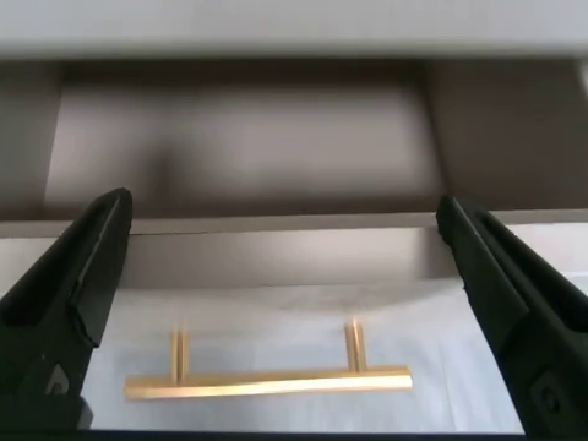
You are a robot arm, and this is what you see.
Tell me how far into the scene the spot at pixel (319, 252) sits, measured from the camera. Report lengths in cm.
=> I'd say 13.2 cm.
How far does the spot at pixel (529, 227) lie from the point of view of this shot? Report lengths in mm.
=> The depth is 138 mm.
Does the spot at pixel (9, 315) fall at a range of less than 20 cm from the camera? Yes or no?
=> yes
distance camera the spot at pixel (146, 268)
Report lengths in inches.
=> Estimated at 4.9 in.
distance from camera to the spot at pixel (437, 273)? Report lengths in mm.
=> The depth is 136 mm.
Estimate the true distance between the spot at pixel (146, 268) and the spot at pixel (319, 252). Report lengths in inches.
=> Straight line: 2.2 in.
